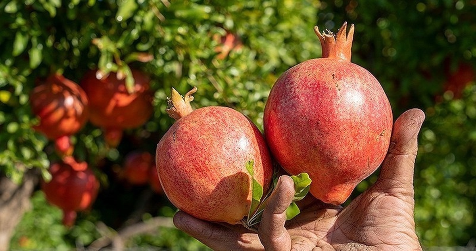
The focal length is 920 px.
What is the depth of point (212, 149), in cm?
69.6
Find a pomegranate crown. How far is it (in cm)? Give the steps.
Pixel: (336, 42)
Endpoints: (314, 31), (352, 46)
Size in pixels = √((352 - 314)² + (46 - 31)²) = 41 px
Real size ≈ 3.3 cm
Distance = focal length · real size / size in pixels = 920 · 3.3 / 41 = 74.0 cm
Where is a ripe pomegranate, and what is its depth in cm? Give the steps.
Pixel: (329, 119)
Endpoints: (326, 31), (332, 202)
Size in pixels = √((332 - 326)² + (202 - 31)²) = 171 px
Real size ≈ 13.0 cm
Distance = focal length · real size / size in pixels = 920 · 13.0 / 171 = 69.9 cm
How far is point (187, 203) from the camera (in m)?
0.711
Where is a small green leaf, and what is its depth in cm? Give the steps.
Pixel: (254, 190)
Endpoints: (251, 217), (252, 160)
Size in pixels = √((252 - 251)² + (217 - 160)²) = 57 px
Real size ≈ 4.2 cm
Distance = focal length · real size / size in pixels = 920 · 4.2 / 57 = 67.8 cm
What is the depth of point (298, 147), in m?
0.696
